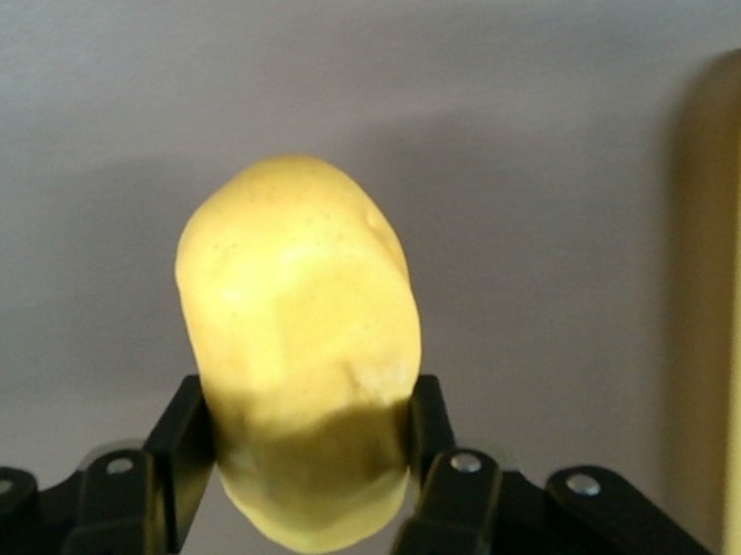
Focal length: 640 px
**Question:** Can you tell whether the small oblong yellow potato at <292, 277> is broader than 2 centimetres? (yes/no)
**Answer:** yes

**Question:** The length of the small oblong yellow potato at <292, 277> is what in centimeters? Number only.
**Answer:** 9

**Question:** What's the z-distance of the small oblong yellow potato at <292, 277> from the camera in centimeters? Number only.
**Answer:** 13

